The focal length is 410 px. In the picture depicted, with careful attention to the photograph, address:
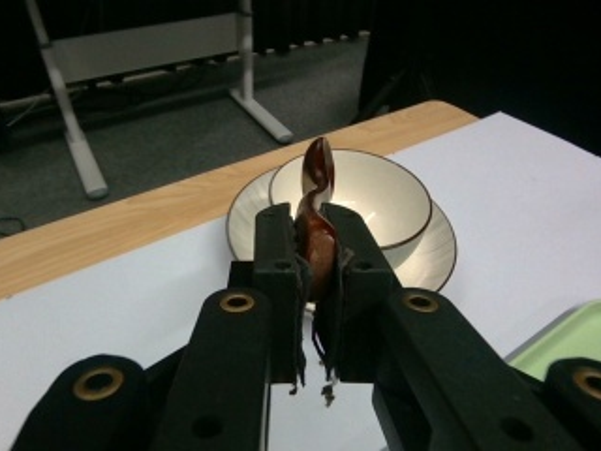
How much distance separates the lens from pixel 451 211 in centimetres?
40.5

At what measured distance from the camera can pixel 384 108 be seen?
5.173ft

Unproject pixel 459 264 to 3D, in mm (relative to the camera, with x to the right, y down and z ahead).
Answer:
(132, 32, 354)

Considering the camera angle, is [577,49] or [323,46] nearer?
[577,49]

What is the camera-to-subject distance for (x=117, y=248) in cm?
36.0

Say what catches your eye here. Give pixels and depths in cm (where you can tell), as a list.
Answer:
- cream saucer (432, 254): 32.3 cm
- cream bowl (380, 192): 33.1 cm
- dark brown spoon (318, 188)

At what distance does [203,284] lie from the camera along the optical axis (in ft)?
1.031

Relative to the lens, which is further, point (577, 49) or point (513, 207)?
point (577, 49)

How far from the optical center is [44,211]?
127.6 cm

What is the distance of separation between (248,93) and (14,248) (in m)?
1.581

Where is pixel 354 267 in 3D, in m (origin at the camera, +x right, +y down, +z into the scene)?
(0.010, 0.008, 0.081)

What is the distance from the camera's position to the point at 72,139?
148.5cm

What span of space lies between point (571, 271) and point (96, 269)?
392mm

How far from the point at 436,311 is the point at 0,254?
0.398 meters

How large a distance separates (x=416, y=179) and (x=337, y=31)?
2498 mm

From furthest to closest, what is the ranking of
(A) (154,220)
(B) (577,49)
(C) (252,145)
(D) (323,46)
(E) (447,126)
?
(D) (323,46), (C) (252,145), (B) (577,49), (E) (447,126), (A) (154,220)

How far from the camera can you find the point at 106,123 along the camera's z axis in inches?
67.02

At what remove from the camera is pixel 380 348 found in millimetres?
83
